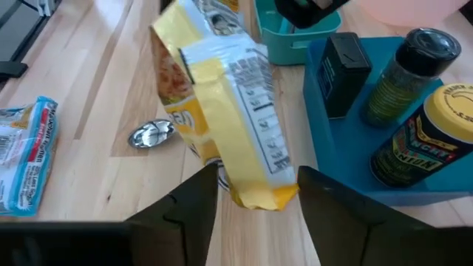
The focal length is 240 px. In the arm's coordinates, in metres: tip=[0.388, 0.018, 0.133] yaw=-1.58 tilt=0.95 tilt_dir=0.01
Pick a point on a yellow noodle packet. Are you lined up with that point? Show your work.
Yellow noodle packet: at (214, 78)
Where the gripper would land, going straight down: (260, 175)
Offset right in the image ≈ -0.017 m
Offset up in the image ≈ 0.021 m
Image right, in the arm's axes = (cos(yaw), sin(yaw)) = (cos(-1.58), sin(-1.58)) = (-0.009, -1.000)
Image up, in the arm's axes = (-sin(yaw), cos(yaw)) = (1.000, -0.009)
Move = offset right * image right + offset up * image up = -0.017 * (-0.009, -1.000) + 0.021 * (1.000, -0.009) = (0.021, 0.017) m
Goal = tip + move = (0.388, 0.018) + (0.021, 0.017) = (0.409, 0.035) m
Distance to move = sqrt(0.021^2 + 0.017^2) = 0.027 m
Lined up (within 0.02 m)? 0.027 >= 0.02, so no
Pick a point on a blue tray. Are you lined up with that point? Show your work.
Blue tray: at (347, 140)
Where the gripper would land, going straight down: (260, 175)
Offset right in the image ≈ 0.115 m
Offset up in the image ≈ 0.107 m
Image right, in the arm's axes = (cos(yaw), sin(yaw)) = (cos(-1.58), sin(-1.58)) = (-0.009, -1.000)
Image up, in the arm's axes = (-sin(yaw), cos(yaw)) = (1.000, -0.009)
Move = offset right * image right + offset up * image up = 0.115 * (-0.009, -1.000) + 0.107 * (1.000, -0.009) = (0.106, -0.116) m
Goal = tip + move = (0.388, 0.018) + (0.106, -0.116) = (0.494, -0.098) m
Distance to move = sqrt(0.106^2 + (-0.116)^2) = 0.157 m
Lined up (within 0.02 m)? 0.157 >= 0.02, so no
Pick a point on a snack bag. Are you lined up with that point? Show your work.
Snack bag: at (28, 124)
Where the gripper would land, going straight down: (260, 175)
Offset right in the image ≈ -0.243 m
Offset up in the image ≈ 0.110 m
Image right, in the arm's axes = (cos(yaw), sin(yaw)) = (cos(-1.58), sin(-1.58)) = (-0.009, -1.000)
Image up, in the arm's axes = (-sin(yaw), cos(yaw)) = (1.000, -0.009)
Move = offset right * image right + offset up * image up = -0.243 * (-0.009, -1.000) + 0.110 * (1.000, -0.009) = (0.112, 0.242) m
Goal = tip + move = (0.388, 0.018) + (0.112, 0.242) = (0.500, 0.260) m
Distance to move = sqrt(0.112^2 + 0.242^2) = 0.267 m
Lined up (within 0.02 m)? 0.267 >= 0.02, so no
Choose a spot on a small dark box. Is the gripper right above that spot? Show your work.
Small dark box: at (344, 70)
Where the gripper would land, going straight down: (260, 175)
Offset right in the image ≈ 0.092 m
Offset up in the image ≈ 0.137 m
Image right, in the arm's axes = (cos(yaw), sin(yaw)) = (cos(-1.58), sin(-1.58)) = (-0.009, -1.000)
Image up, in the arm's axes = (-sin(yaw), cos(yaw)) = (1.000, -0.009)
Move = offset right * image right + offset up * image up = 0.092 * (-0.009, -1.000) + 0.137 * (1.000, -0.009) = (0.136, -0.093) m
Goal = tip + move = (0.388, 0.018) + (0.136, -0.093) = (0.524, -0.075) m
Distance to move = sqrt(0.136^2 + (-0.093)^2) = 0.165 m
Lined up (within 0.02 m)? 0.165 >= 0.02, so no
